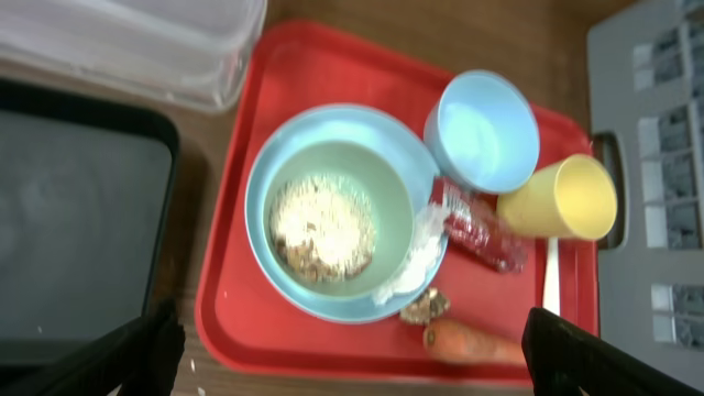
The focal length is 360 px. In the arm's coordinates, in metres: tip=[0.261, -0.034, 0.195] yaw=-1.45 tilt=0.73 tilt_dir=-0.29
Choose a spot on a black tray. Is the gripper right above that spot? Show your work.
Black tray: at (89, 149)
Going straight down, the gripper lands at: (263, 289)
Offset right in the picture ~ -0.134 m
Offset up in the picture ~ 0.102 m
Picture right, in the arm's axes = (cos(yaw), sin(yaw)) = (cos(-1.45), sin(-1.45)) = (0.121, -0.993)
Picture up, in the arm's axes = (-sin(yaw), cos(yaw)) = (0.993, 0.121)
Move = offset right * picture right + offset up * picture up = -0.134 * (0.121, -0.993) + 0.102 * (0.993, 0.121) = (0.085, 0.145) m
Target = tip + move = (0.261, -0.034) + (0.085, 0.145) = (0.346, 0.111) m
Distance to move = sqrt(0.085**2 + 0.145**2) = 0.168 m
Lined up (within 0.02 m)? 0.168 >= 0.02, so no
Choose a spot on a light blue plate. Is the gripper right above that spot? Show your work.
Light blue plate: at (355, 124)
Going straight down, the gripper lands at: (263, 289)
Offset right in the picture ~ 0.074 m
Offset up in the picture ~ 0.150 m
Picture right, in the arm's axes = (cos(yaw), sin(yaw)) = (cos(-1.45), sin(-1.45)) = (0.121, -0.993)
Picture up, in the arm's axes = (-sin(yaw), cos(yaw)) = (0.993, 0.121)
Move = offset right * picture right + offset up * picture up = 0.074 * (0.121, -0.993) + 0.150 * (0.993, 0.121) = (0.158, -0.055) m
Target = tip + move = (0.261, -0.034) + (0.158, -0.055) = (0.419, -0.089) m
Distance to move = sqrt(0.158**2 + (-0.055)**2) = 0.167 m
Lined up (within 0.02 m)? 0.167 >= 0.02, so no
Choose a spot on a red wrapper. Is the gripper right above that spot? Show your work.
Red wrapper: at (475, 229)
Going straight down, the gripper lands at: (263, 289)
Offset right in the picture ~ 0.184 m
Offset up in the picture ~ 0.054 m
Picture right, in the arm's axes = (cos(yaw), sin(yaw)) = (cos(-1.45), sin(-1.45)) = (0.121, -0.993)
Picture up, in the arm's axes = (-sin(yaw), cos(yaw)) = (0.993, 0.121)
Move = offset right * picture right + offset up * picture up = 0.184 * (0.121, -0.993) + 0.054 * (0.993, 0.121) = (0.076, -0.176) m
Target = tip + move = (0.261, -0.034) + (0.076, -0.176) = (0.337, -0.210) m
Distance to move = sqrt(0.076**2 + (-0.176)**2) = 0.192 m
Lined up (within 0.02 m)? 0.192 >= 0.02, so no
